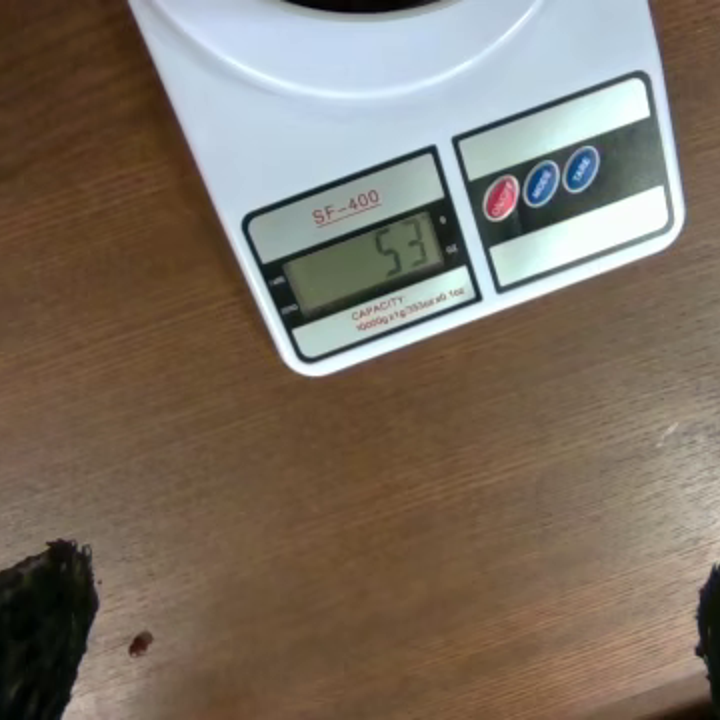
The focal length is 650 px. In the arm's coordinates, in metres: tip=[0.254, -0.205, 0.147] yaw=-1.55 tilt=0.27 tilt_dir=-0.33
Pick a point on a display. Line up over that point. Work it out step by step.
Display: pixel (393, 253)
Going straight down, the gripper lands at: (369, 365)
Offset right in the picture ≈ 0.008 m
Offset up in the picture ≈ 0.044 m
Picture right, in the arm's axes = (cos(yaw), sin(yaw)) = (cos(-1.55), sin(-1.55)) = (0.021, -1.000)
Picture up, in the arm's axes = (-sin(yaw), cos(yaw)) = (1.000, 0.021)
Move = offset right × picture right + offset up × picture up = 0.008 × (0.021, -1.000) + 0.044 × (1.000, 0.021) = (0.044, -0.007) m
Goal = tip + move = (0.254, -0.205) + (0.044, -0.007) = (0.298, -0.212) m
Distance to move = √(0.044² + (-0.007)²) = 0.045 m
Already lined up (within 0.02 m)? 0.045 ≥ 0.02, so no
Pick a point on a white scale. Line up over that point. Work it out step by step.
White scale: pixel (433, 141)
Going straight down, the gripper lands at: (369, 365)
Offset right in the picture ≈ 0.020 m
Offset up in the picture ≈ 0.080 m
Picture right, in the arm's axes = (cos(yaw), sin(yaw)) = (cos(-1.55), sin(-1.55)) = (0.021, -1.000)
Picture up, in the arm's axes = (-sin(yaw), cos(yaw)) = (1.000, 0.021)
Move = offset right × picture right + offset up × picture up = 0.020 × (0.021, -1.000) + 0.080 × (1.000, 0.021) = (0.080, -0.018) m
Goal = tip + move = (0.254, -0.205) + (0.080, -0.018) = (0.334, -0.223) m
Distance to move = √(0.080² + (-0.018)²) = 0.082 m
Already lined up (within 0.02 m)? 0.082 ≥ 0.02, so no
